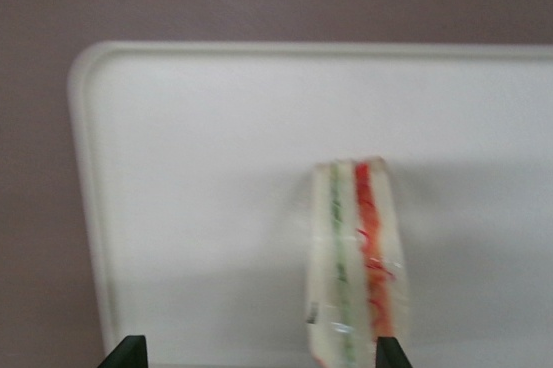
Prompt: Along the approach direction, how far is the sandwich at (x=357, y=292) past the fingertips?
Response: 0.048 meters in the pointing direction.

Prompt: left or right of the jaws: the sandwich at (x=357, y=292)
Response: Easy: right.

